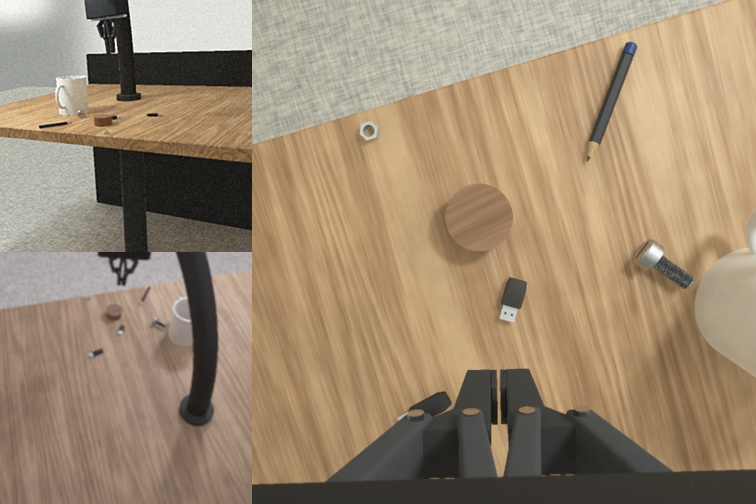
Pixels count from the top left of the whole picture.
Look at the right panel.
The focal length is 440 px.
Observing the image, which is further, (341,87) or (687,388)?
(341,87)

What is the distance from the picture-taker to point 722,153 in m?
0.337

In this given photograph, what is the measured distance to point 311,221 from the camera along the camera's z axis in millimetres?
348

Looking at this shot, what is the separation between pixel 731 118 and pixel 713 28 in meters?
0.068

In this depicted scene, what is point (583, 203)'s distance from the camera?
343mm

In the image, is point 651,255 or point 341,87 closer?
point 651,255

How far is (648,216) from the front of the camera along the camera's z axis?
1.124 feet

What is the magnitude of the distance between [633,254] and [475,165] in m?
0.141

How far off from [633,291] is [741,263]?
0.078 m

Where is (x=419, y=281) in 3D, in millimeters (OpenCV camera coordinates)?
(-67, 23, 351)

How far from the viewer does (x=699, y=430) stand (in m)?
0.358

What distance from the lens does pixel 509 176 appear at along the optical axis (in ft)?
1.122

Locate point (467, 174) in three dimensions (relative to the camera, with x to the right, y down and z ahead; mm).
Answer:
(-28, -60, 343)

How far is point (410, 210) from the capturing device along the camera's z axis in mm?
346

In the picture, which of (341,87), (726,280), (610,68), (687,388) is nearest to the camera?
(726,280)

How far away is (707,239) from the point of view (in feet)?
1.127

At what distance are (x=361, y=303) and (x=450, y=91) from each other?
180 millimetres
